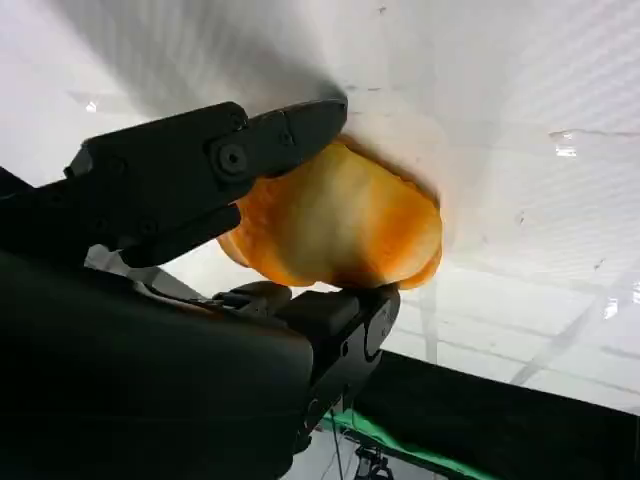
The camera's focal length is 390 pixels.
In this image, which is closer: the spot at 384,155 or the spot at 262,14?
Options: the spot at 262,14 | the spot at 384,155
the spot at 262,14

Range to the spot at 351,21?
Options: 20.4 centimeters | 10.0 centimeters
10.0 centimeters

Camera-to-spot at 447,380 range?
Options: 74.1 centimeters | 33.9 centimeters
74.1 centimeters

